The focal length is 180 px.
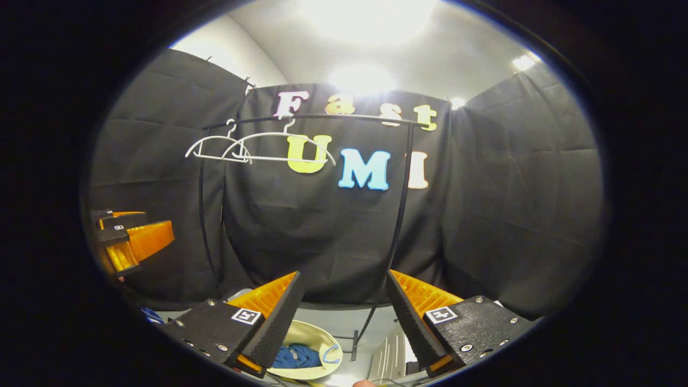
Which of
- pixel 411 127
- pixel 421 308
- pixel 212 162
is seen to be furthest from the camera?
pixel 212 162

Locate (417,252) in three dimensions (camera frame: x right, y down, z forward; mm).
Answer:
(514, 446, 1103)

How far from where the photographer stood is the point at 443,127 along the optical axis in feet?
3.593

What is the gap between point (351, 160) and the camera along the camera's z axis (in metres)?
1.141

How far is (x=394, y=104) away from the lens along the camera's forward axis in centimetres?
114.3

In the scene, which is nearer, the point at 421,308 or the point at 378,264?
the point at 421,308

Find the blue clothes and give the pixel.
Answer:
[294,355]

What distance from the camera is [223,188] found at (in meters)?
1.067

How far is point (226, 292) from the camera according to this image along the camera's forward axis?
88.9 centimetres

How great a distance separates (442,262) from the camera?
3.412 feet

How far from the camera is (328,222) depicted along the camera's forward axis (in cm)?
109.6

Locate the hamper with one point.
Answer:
(312, 336)

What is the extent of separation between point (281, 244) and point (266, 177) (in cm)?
53.3

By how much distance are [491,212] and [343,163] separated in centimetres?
96.1

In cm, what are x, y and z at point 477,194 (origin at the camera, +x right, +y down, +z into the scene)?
(75.4, -2.1, 77.3)

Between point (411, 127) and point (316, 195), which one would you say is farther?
point (316, 195)

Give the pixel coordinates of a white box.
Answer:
(389, 355)

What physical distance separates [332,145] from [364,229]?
0.676m

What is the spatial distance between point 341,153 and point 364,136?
22.0 cm

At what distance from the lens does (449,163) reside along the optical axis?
107.2 cm
